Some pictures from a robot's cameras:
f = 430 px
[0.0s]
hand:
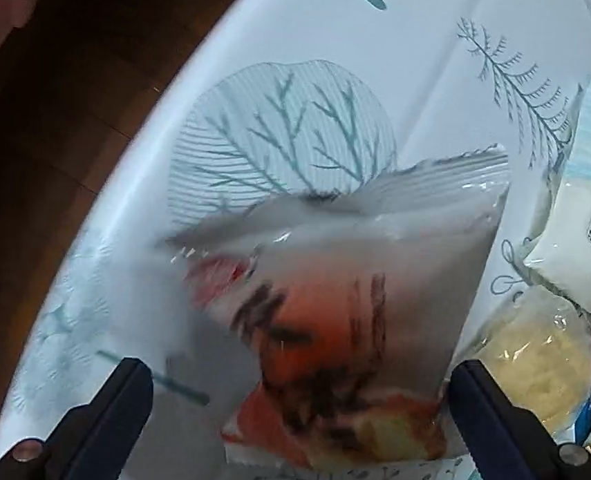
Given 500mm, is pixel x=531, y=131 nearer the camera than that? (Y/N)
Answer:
Y
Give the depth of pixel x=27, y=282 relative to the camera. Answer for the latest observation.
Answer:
648mm
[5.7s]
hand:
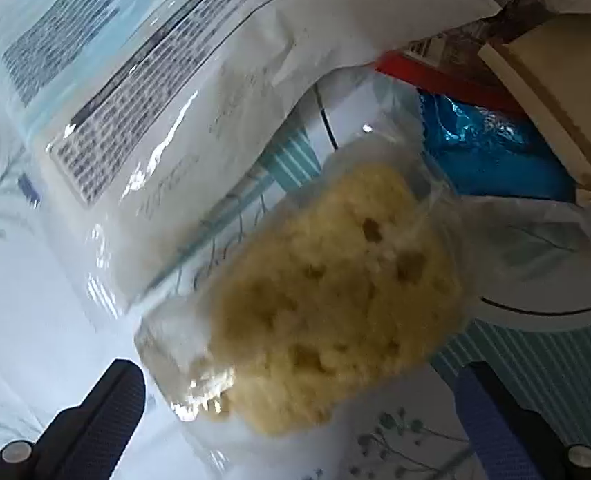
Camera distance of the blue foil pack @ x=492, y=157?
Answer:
117mm
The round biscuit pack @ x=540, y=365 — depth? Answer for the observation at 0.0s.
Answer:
170mm
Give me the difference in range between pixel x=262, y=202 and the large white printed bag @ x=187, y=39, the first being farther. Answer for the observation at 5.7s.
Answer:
39mm
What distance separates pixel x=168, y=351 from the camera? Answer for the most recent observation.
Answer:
137mm
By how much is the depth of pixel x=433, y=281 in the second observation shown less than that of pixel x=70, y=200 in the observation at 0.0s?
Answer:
548mm
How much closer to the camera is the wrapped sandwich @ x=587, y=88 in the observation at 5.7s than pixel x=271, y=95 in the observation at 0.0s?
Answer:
45mm
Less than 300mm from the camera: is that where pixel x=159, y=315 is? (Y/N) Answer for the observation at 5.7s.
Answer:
Y
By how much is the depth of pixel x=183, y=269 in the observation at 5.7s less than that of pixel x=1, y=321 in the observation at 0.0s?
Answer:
492mm
